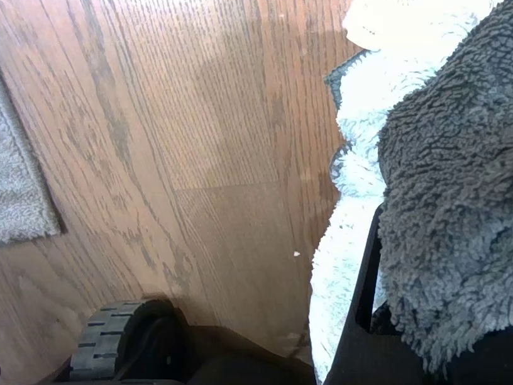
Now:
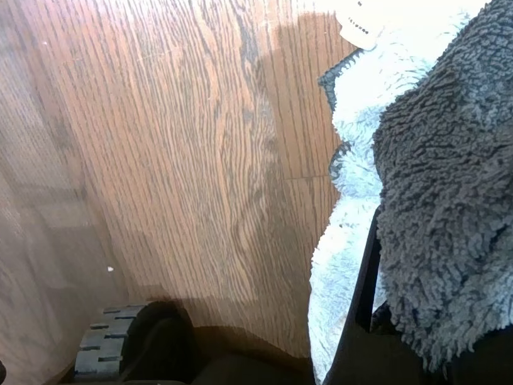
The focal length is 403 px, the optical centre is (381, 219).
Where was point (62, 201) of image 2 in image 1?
[262, 181]
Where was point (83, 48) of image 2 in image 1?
[319, 21]
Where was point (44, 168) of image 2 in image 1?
[252, 146]
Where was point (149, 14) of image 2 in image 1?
out of view
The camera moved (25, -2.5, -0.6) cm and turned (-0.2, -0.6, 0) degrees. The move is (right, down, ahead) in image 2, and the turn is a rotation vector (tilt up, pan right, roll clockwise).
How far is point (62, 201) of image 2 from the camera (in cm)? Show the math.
In image 1: (262, 181)
Lens distortion: small
With the camera's turn undone = (262, 181) rotated by (0.2, 0.6, 0) degrees = (267, 180)
Parallax in x = 267 − 62 = 205 px
Pixels from centre = 267 − 381 = -114 px
Depth = (focal length × move right − pixels from centre × move ahead) / parallax = (403 × 25 − (-114) × (-0.6)) / 205 = (10075 − 68.4) / 205 = 10006.6 / 205 = 48.8 cm
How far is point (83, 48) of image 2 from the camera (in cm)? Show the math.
In image 1: (319, 21)
Lens distortion: small
With the camera's turn undone = (319, 21) rotated by (0.2, 0.6, 0) degrees = (323, 20)
Parallax in x = 323 − 83 = 240 px
Pixels from centre = 323 − 381 = -58 px
Depth = (focal length × move right − pixels from centre × move ahead) / parallax = (403 × 25 − (-58) × (-0.6)) / 240 = (10075 − 34.8) / 240 = 10040.2 / 240 = 41.8 cm
